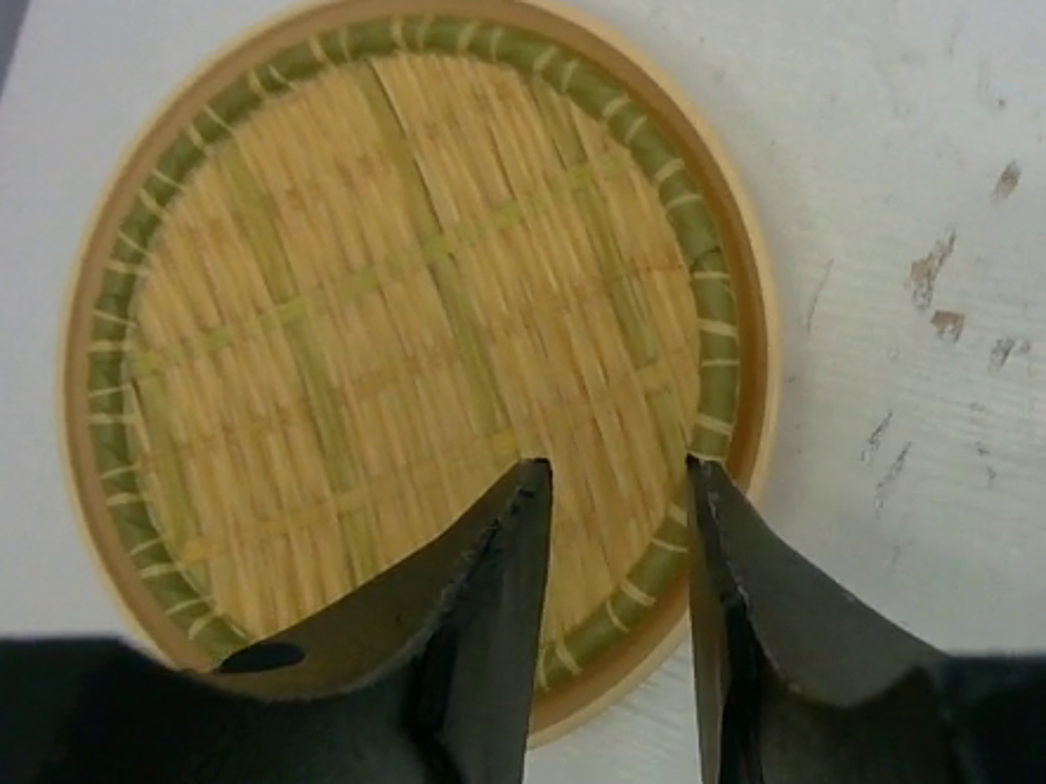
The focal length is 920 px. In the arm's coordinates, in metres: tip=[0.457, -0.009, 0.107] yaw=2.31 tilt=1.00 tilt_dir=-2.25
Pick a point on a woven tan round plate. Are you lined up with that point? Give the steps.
Woven tan round plate: pixel (428, 242)
Where the gripper would land if lowered straight down: (706, 516)
Gap right in the picture ≈ -0.068 m
Gap up in the picture ≈ 0.069 m
Picture right, in the arm's axes = (cos(yaw), sin(yaw)) = (cos(2.31), sin(2.31)) = (-0.674, 0.739)
Picture up, in the arm's axes = (-sin(yaw), cos(yaw)) = (-0.739, -0.674)
Move = gap right × picture right + gap up × picture up = -0.068 × (-0.674, 0.739) + 0.069 × (-0.739, -0.674) = (-0.005, -0.097) m
Target = tip + move = (0.457, -0.009) + (-0.005, -0.097) = (0.452, -0.106) m
Distance to move = √((-0.005)² + (-0.097)²) = 0.097 m
Lined up (within 0.02 m)? 0.097 ≥ 0.02, so no
